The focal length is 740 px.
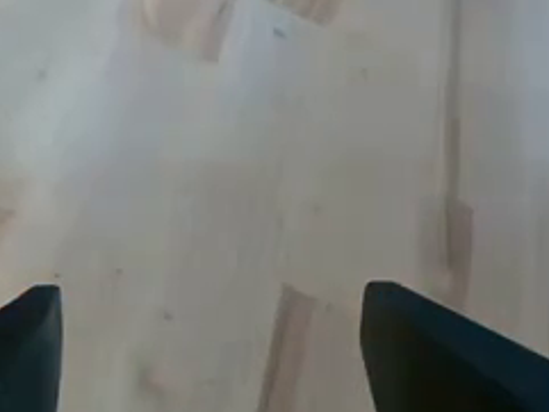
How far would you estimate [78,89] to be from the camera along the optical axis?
25.0cm

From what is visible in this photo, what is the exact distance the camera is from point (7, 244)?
210mm

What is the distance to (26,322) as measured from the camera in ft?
0.285

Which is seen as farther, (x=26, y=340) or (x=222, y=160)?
(x=222, y=160)

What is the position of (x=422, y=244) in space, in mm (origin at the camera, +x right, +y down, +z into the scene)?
(51, 14, 275)

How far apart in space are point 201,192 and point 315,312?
0.177 feet

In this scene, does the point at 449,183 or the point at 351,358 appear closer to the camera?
the point at 351,358

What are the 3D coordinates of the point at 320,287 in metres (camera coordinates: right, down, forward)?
(0.014, 0.027, 0.248)

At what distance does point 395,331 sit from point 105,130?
6.59 inches

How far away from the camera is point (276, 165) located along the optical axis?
10.57 inches

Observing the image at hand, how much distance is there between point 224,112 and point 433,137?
8.9 centimetres

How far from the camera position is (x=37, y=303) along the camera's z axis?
9.4cm

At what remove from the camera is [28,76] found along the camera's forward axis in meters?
0.244

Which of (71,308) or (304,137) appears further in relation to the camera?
(304,137)

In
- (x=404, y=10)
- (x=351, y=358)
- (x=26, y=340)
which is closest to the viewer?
(x=26, y=340)

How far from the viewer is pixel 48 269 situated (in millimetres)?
212

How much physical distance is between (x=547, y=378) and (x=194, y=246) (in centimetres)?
16.4

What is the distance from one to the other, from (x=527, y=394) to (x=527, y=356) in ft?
0.037

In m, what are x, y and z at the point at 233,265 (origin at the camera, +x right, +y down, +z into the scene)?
(-0.014, 0.019, 0.239)

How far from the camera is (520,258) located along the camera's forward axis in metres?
0.292

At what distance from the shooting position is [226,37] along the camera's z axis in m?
0.292

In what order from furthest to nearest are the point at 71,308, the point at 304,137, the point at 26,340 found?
the point at 304,137, the point at 71,308, the point at 26,340

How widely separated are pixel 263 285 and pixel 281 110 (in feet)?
0.247
